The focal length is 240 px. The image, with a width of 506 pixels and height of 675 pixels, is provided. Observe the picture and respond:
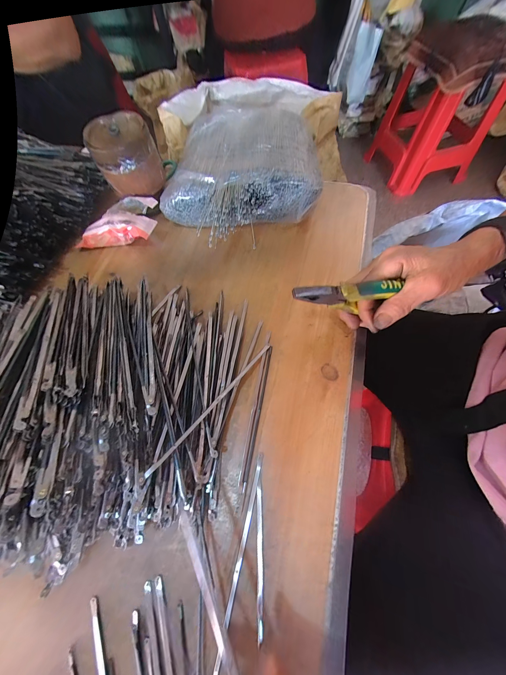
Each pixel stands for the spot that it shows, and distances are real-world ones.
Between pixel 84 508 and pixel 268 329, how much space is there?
236mm

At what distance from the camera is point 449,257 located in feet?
0.741

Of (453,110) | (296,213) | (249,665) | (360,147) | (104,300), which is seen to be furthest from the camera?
(360,147)

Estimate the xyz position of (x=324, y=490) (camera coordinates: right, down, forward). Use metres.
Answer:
(0.068, 0.145, 0.226)

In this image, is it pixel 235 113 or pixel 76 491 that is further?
pixel 235 113

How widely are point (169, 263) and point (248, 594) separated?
15.10 inches

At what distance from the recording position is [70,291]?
0.292 meters

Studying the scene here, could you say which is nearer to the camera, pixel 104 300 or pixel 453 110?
pixel 104 300

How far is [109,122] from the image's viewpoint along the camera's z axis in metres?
0.339

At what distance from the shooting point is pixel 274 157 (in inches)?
12.68

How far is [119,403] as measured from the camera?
0.669 ft

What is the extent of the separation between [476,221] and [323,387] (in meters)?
0.705

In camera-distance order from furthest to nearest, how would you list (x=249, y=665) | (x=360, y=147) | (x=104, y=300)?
(x=360, y=147) > (x=104, y=300) > (x=249, y=665)

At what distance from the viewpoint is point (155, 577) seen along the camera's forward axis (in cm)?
20.9

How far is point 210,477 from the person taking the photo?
0.229m

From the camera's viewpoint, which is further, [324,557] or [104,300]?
[104,300]

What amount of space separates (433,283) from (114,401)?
29.8 cm

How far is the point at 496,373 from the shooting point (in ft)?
0.940

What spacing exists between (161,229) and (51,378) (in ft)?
0.950

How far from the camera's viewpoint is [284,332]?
300mm

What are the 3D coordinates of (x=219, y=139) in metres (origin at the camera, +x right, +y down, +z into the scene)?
(-0.052, -0.309, 0.374)

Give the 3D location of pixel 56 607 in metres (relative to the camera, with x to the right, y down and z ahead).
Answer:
(-0.167, 0.230, 0.203)

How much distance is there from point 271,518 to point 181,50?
106.59 inches
